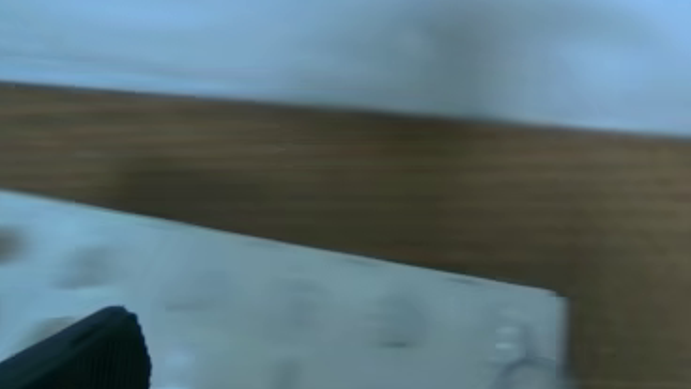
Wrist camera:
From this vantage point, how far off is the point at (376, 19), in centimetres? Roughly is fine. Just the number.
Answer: 26
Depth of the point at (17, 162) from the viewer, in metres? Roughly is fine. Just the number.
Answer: 0.31
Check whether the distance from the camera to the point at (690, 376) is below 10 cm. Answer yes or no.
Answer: no
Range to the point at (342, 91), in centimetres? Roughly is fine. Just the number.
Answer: 30
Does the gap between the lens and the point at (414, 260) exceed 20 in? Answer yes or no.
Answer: no
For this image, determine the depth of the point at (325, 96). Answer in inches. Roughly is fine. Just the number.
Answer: 12
